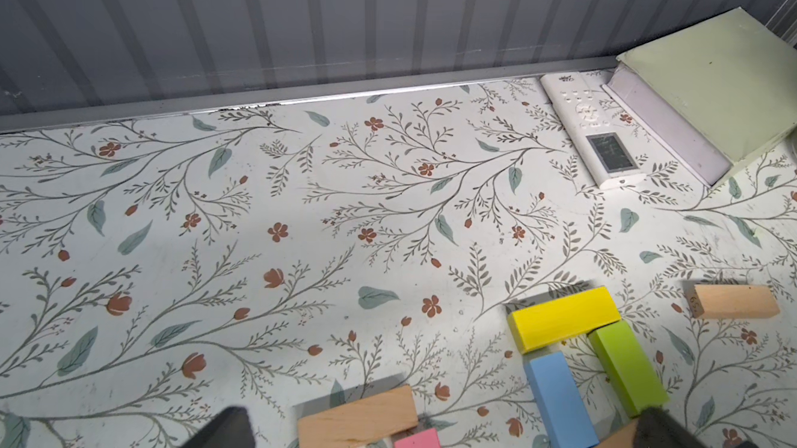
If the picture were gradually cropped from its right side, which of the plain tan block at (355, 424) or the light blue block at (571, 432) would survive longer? the plain tan block
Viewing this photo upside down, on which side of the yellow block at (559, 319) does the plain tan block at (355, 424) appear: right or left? right
